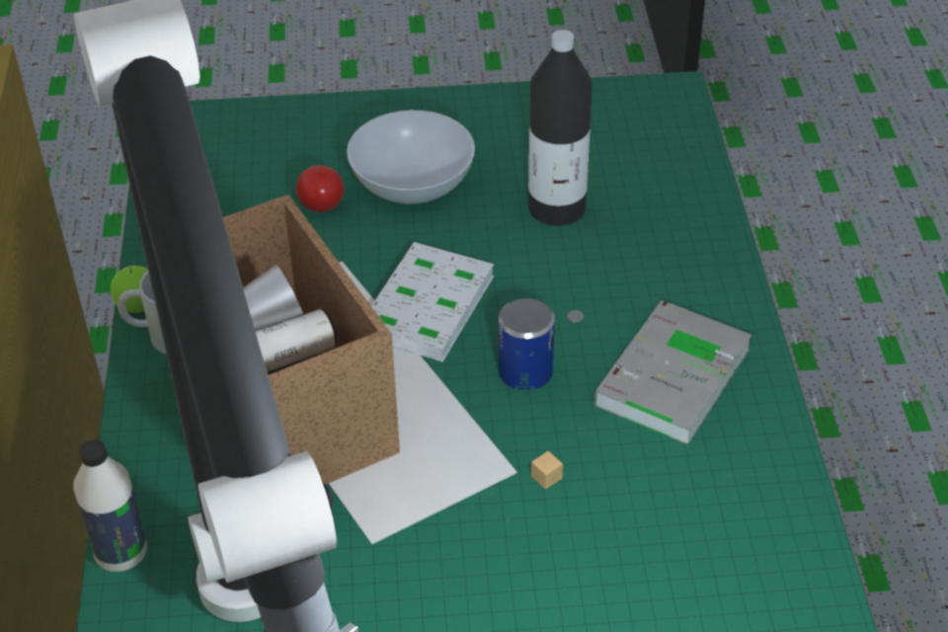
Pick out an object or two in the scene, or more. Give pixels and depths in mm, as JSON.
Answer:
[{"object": "bowl", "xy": [411, 155], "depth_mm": 2457}]

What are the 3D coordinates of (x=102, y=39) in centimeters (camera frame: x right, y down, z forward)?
(-31.1, -23.1, 130.4)

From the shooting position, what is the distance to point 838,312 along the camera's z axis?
3.492 metres

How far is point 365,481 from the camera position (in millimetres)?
1999

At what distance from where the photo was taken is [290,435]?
190.1 centimetres

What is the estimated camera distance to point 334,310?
202.3 centimetres

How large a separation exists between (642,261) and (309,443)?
62.5 cm

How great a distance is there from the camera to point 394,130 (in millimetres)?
2453

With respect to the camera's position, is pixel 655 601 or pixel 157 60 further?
pixel 655 601

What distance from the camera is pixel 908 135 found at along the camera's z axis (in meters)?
3.940

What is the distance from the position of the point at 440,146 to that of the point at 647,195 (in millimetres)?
332

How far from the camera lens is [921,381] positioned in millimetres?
3340

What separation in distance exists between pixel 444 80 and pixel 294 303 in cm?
226.9

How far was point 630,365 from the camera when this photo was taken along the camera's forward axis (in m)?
2.101

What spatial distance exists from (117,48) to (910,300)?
8.406 ft

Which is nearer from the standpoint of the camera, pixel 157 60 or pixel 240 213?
pixel 157 60

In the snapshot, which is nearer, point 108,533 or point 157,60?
point 157,60

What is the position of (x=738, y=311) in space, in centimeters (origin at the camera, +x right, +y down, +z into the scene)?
(37.5, -0.6, 221.3)
